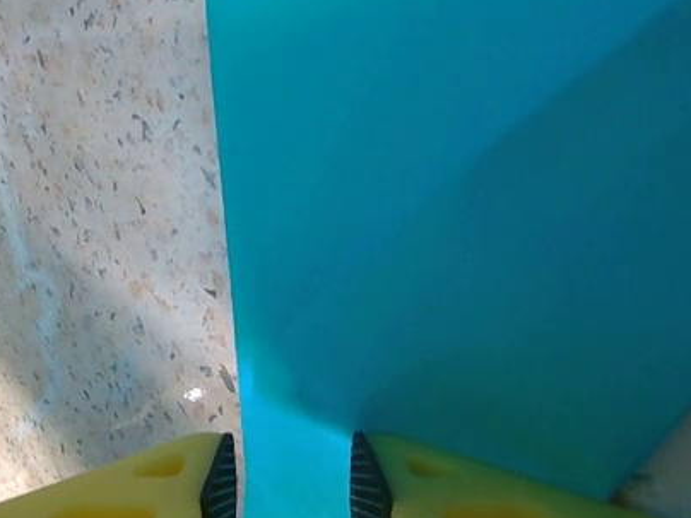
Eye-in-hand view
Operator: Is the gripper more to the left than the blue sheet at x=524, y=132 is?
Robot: Yes
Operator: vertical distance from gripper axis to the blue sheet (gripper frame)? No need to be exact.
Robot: Shift 5 centimetres up to line up.
